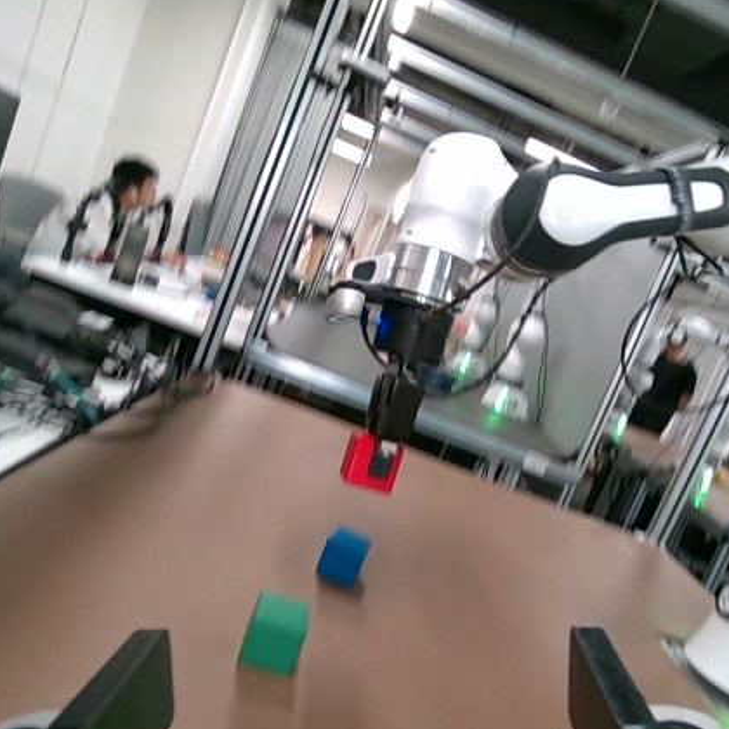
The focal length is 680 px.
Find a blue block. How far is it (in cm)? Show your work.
Pixel: (346, 549)
Edges: (333, 582), (354, 531)
Size in pixels = √((354 − 333)² + (582 − 531)²) = 55 px
Actual size ≈ 6.8 cm
Depth = focal length × actual size / size in pixels = 680 × 6.8 / 55 = 84.1 cm
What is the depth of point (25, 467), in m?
0.811
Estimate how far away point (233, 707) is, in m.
0.557
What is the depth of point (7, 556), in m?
0.632
